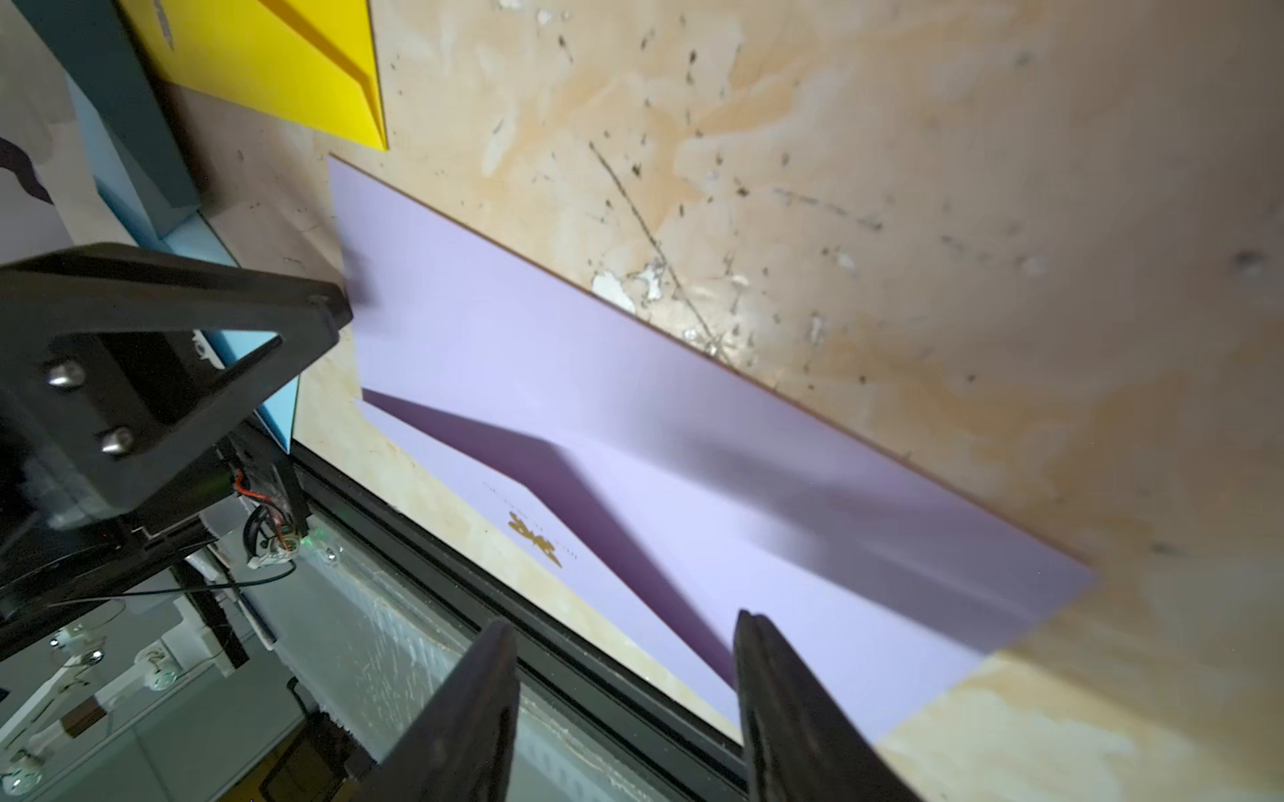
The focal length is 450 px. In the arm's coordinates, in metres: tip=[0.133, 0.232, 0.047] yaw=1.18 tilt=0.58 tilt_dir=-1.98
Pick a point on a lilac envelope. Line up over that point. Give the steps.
Lilac envelope: pixel (729, 505)
Going straight down, the gripper lands at: (705, 530)
Gap right in the picture: about 0.007 m
Gap up in the picture: about 0.010 m
Picture right, in the arm's axes = (cos(yaw), sin(yaw)) = (cos(1.18), sin(1.18)) = (0.381, 0.925)
Picture up, in the arm's axes = (-sin(yaw), cos(yaw)) = (-0.925, 0.381)
Move = gap right * picture right + gap up * picture up = 0.007 * (0.381, 0.925) + 0.010 * (-0.925, 0.381) = (-0.007, 0.010) m
Target = tip + move = (0.133, 0.232) + (-0.007, 0.010) = (0.126, 0.242) m
Distance to move = sqrt((-0.007)^2 + 0.010^2) = 0.012 m
Lined up to begin with (within 0.02 m)? 0.012 < 0.02, so yes
